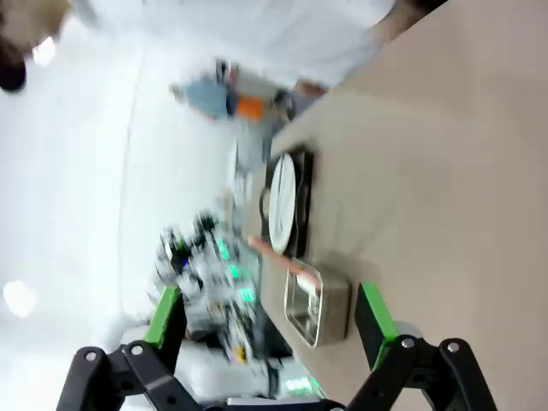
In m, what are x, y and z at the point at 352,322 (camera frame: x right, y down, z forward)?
(0.121, 0.174, 0.456)

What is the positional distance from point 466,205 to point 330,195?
1.093 feet

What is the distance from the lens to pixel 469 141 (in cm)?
26.0

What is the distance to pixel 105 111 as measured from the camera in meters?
3.759

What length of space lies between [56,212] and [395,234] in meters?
4.183

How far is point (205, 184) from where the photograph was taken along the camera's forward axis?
445.9 centimetres

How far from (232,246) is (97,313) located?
6.668ft

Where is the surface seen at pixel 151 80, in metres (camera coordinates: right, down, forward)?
(-1.866, -1.974, 4.173)

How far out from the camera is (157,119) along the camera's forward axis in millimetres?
4203

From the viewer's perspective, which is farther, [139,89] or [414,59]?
[139,89]

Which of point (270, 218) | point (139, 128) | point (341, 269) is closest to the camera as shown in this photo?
point (341, 269)

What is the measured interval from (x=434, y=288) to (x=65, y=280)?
13.688ft

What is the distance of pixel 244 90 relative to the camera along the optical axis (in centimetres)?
439.0

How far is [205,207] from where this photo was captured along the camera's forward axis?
4.450m

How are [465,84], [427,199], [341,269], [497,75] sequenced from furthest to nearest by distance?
[341,269]
[427,199]
[465,84]
[497,75]

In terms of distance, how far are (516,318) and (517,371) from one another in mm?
46

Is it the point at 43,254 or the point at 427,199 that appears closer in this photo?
the point at 427,199

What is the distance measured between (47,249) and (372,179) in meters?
4.154

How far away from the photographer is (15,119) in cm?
315.1

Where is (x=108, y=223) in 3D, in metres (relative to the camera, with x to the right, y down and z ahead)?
(-2.154, 0.165, 3.617)

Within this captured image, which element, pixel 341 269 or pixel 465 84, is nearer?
pixel 465 84

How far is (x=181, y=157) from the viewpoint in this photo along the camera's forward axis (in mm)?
4310

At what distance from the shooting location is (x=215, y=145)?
14.982 feet
